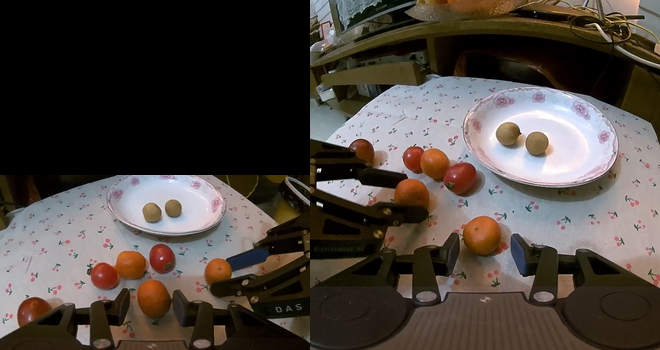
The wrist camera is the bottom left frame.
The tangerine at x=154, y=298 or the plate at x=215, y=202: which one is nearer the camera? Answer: The tangerine.
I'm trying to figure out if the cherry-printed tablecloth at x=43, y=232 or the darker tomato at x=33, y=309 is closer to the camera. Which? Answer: The darker tomato.
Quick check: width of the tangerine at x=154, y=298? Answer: 2.9 centimeters.
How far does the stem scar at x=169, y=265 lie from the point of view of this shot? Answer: 18.8 centimeters.
